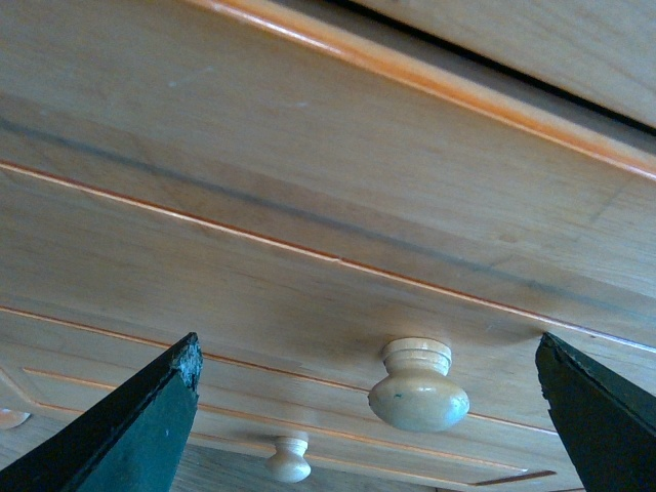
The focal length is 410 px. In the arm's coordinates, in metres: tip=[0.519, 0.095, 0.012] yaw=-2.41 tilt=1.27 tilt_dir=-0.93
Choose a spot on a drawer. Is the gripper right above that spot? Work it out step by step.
Drawer: pixel (257, 309)
Going straight down, the gripper lands at: (360, 342)
Offset right in the image: about -0.025 m
Offset up in the image: about 0.006 m
Image right, in the arm's axes = (cos(yaw), sin(yaw)) = (cos(-2.41), sin(-2.41)) = (-0.744, -0.668)
Image up, in the arm's axes = (-sin(yaw), cos(yaw)) = (0.668, -0.744)
Move = offset right * image right + offset up * image up = -0.025 * (-0.744, -0.668) + 0.006 * (0.668, -0.744) = (0.023, 0.012) m
Target = tip + move = (0.519, 0.095) + (0.023, 0.012) = (0.542, 0.107) m
Length of the move = sqrt(0.023^2 + 0.012^2) = 0.026 m
Lined up (within 0.02 m)? 0.026 >= 0.02, so no
